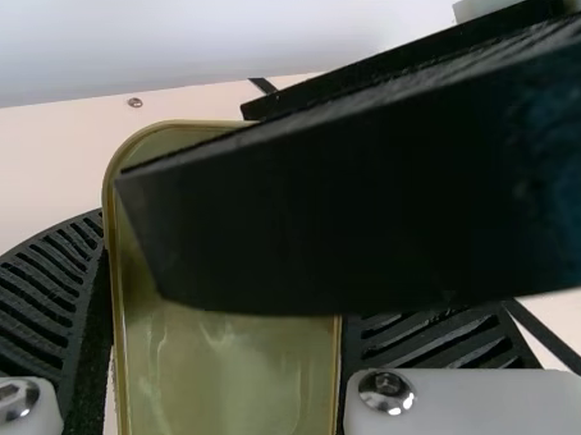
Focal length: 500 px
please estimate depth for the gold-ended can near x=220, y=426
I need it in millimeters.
115 millimetres
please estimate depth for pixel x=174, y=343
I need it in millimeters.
112 millimetres
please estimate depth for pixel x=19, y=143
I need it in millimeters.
397 millimetres
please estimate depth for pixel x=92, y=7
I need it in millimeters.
454 millimetres
